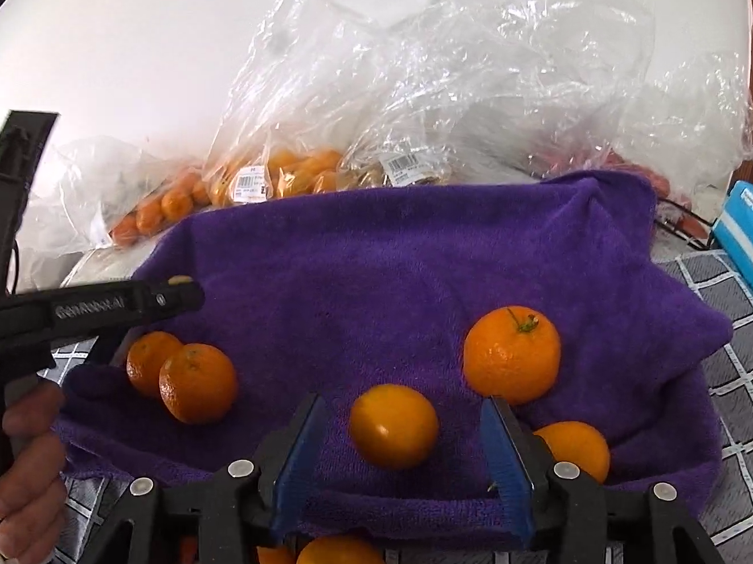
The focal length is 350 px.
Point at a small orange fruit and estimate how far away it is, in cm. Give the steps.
Pixel: (394, 426)
Edge pixels: (348, 419), (438, 434)
Span in pixels = √((438 - 348)² + (434 - 419)²) = 91 px
Real span ≈ 3.4 cm
Depth = focal length · real span / span in pixels = 350 · 3.4 / 91 = 13.1 cm
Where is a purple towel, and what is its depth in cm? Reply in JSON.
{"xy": [397, 267], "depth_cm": 22.0}
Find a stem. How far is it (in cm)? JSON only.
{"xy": [527, 325], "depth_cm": 13.4}
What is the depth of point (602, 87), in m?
0.172
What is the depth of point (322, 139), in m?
0.297
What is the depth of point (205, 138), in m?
0.364
